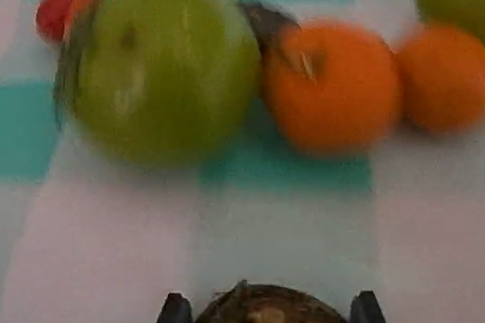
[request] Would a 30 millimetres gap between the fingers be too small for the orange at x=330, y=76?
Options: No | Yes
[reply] Yes
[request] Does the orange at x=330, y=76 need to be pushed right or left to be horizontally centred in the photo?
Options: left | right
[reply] left
